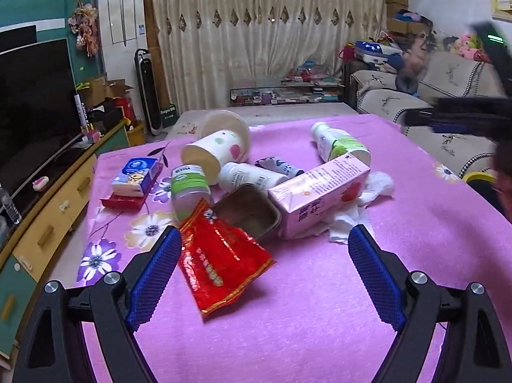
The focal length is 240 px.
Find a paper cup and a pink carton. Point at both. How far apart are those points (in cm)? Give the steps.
Paper cup: at (220, 148), depth ~ 31.9 cm
Pink carton: at (305, 198), depth ~ 23.1 cm
Difference across the image ~ 11.5 cm
Depth difference = 31.9 - 23.1 = 8.8 cm
Total distance = sqrt(difference across the image**2 + depth difference**2) = sqrt(11.5**2 + 8.8**2) = 14.5 cm
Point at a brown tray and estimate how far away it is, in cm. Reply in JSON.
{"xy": [246, 208], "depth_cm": 24.5}
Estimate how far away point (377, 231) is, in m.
0.248
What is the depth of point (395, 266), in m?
0.077
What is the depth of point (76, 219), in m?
1.251
